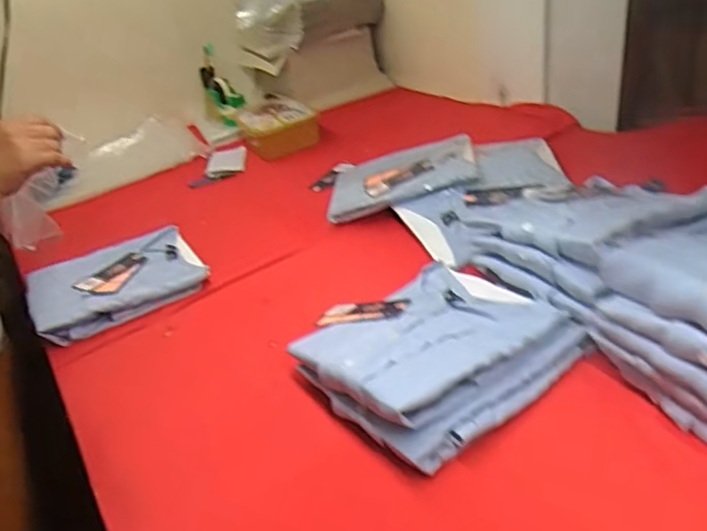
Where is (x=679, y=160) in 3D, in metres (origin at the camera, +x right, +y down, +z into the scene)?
(0.558, -0.179, 1.061)

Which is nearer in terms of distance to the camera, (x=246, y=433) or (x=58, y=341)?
(x=246, y=433)

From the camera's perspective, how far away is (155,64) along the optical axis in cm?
166.5

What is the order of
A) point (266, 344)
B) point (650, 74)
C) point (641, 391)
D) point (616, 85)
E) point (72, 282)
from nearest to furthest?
point (641, 391)
point (266, 344)
point (72, 282)
point (616, 85)
point (650, 74)

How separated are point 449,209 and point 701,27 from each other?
89.7 centimetres

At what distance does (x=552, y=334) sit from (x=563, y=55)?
0.805 m

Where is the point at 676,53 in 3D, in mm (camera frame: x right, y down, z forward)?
(753, -494, 1448)

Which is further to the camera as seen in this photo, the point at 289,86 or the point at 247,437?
the point at 289,86

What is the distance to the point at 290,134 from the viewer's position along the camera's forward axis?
1441 mm

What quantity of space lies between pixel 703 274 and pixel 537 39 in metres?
0.890

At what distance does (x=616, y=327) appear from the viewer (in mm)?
610

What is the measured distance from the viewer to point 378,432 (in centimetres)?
62.1

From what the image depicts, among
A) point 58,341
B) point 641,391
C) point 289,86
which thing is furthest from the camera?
point 289,86

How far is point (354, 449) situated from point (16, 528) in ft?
2.176

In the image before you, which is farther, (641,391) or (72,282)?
(72,282)

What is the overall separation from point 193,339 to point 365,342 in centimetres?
29.9

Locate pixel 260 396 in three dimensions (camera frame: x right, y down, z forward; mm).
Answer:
(-112, 158, 748)

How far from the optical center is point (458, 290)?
2.547 feet

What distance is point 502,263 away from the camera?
30.68 inches

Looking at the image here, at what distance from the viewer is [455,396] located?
617 mm

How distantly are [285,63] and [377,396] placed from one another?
4.027 feet

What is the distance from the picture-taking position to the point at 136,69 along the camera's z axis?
1640mm

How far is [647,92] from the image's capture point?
1.488m
